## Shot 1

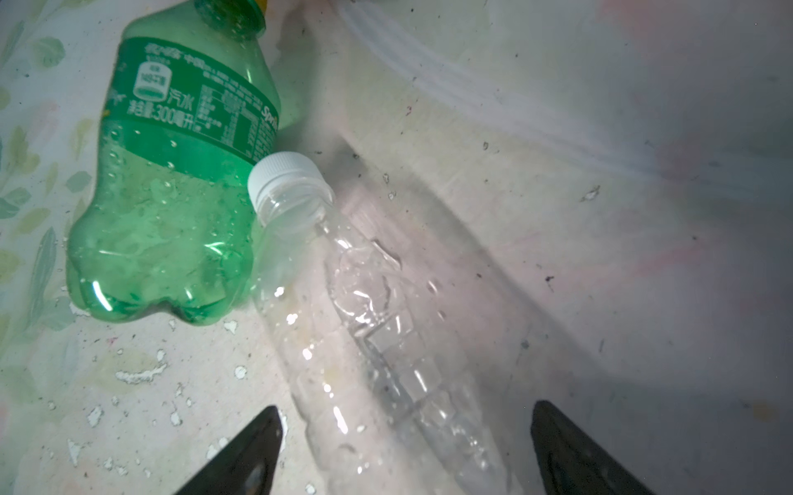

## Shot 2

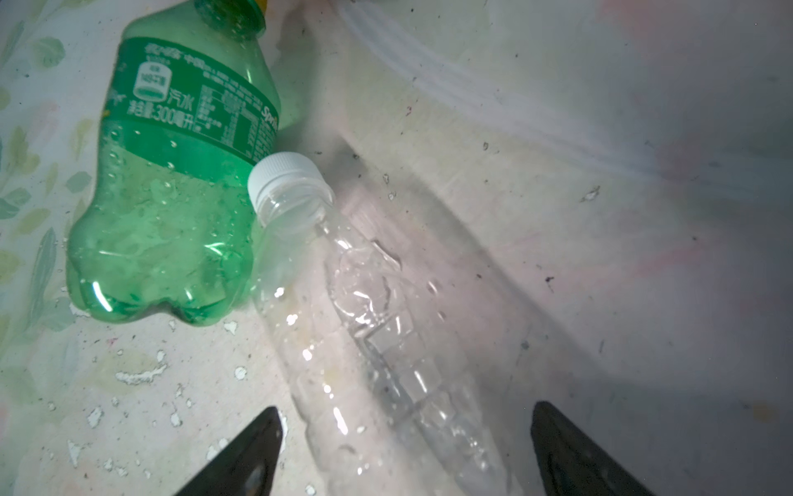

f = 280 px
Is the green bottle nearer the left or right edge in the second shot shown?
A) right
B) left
B)
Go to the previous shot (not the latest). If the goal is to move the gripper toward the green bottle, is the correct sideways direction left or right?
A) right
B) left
B)
